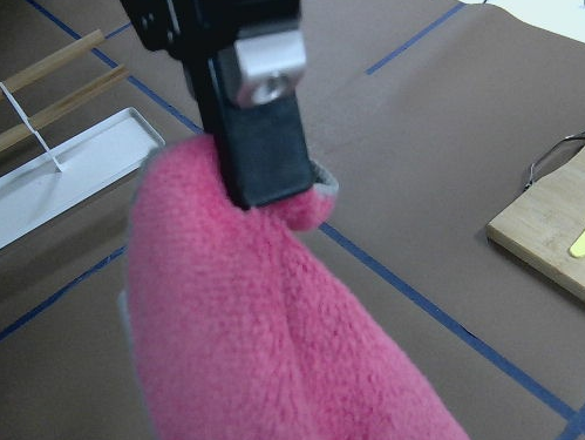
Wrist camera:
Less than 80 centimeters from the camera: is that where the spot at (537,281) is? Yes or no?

yes

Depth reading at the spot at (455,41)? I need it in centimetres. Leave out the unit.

69.8

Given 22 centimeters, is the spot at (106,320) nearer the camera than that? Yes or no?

no

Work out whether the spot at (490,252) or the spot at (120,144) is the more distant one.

spot at (120,144)

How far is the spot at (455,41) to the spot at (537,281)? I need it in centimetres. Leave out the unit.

35.9

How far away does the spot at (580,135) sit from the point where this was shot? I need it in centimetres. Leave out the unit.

56.4

